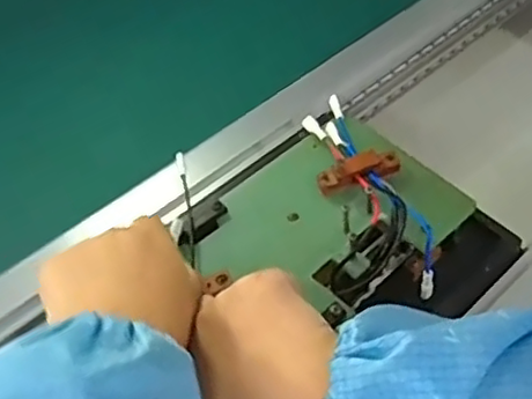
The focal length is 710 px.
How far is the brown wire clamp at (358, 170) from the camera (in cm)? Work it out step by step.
Opposite edges: (317, 183), (397, 156)
Actual span ≈ 6.0 cm
Span in the image = √((397 − 317)² + (183 − 156)²) = 84 px
Distance = focal length × actual span ÷ span in the image = 710 × 6.0 ÷ 84 = 50.7 cm
